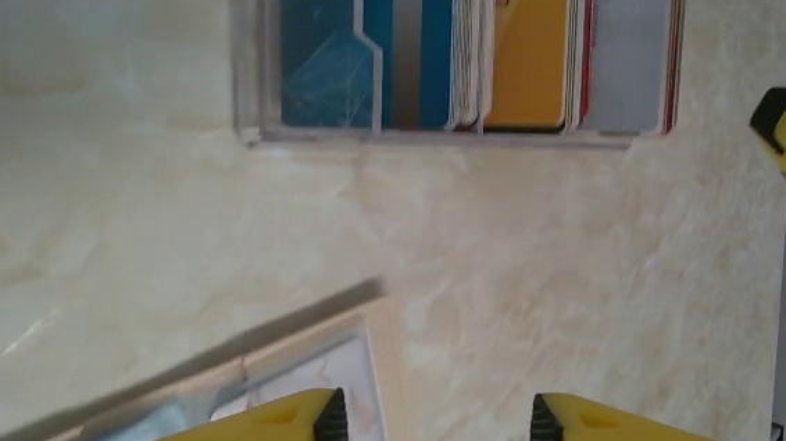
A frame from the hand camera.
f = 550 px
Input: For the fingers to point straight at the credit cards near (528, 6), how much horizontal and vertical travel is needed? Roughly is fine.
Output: right 3 cm and up 6 cm
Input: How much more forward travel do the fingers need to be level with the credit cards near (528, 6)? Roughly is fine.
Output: 10 cm
